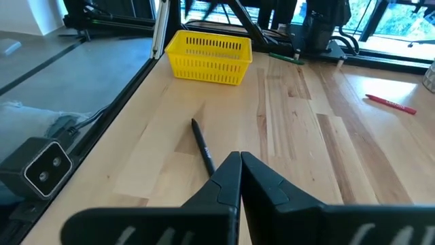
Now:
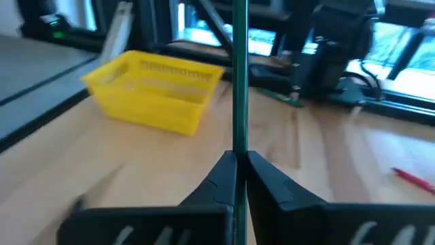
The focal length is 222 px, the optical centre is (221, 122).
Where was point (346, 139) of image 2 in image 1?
[336, 81]
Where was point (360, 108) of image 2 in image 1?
[342, 62]
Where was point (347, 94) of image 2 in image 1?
[333, 53]
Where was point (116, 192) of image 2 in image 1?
[208, 117]
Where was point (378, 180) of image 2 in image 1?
[358, 102]
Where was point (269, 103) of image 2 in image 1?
[280, 62]
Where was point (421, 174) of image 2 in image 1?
[383, 97]
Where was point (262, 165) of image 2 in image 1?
on the gripper
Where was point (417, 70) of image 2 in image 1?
[383, 36]
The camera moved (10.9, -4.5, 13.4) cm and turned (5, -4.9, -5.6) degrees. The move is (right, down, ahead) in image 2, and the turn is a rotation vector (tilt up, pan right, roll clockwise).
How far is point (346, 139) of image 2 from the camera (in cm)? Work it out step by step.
In image 1: (336, 81)
Lens distortion: small
Corrected for the turn = (336, 81) rotated by (-5, 4.9, 5.6) degrees = (363, 112)
Parallax in y = 112 - 139 = -27 px
Pixels from centre = 112 - 122 = -10 px
Depth = (focal length * move down - pixels from centre * move ahead) / parallax = (222 * (-4.5) - (-10) * 13.4) / (-27) = (-999 - (-134)) / (-27) = -865 / (-27) = 32.0 cm
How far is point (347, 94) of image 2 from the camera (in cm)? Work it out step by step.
In image 1: (333, 53)
Lens distortion: small
Corrected for the turn = (333, 53) rotated by (-5, 4.9, 5.6) degrees = (361, 83)
Parallax in x = 361 - 347 = 14 px
Pixels from centre = 361 - 221 = 140 px
Depth = (focal length * move right - pixels from centre * move ahead) / parallax = (222 * 10.9 - 140 * 13.4) / 14 = (2419.8 - 1876) / 14 = 543.8 / 14 = 38.8 cm
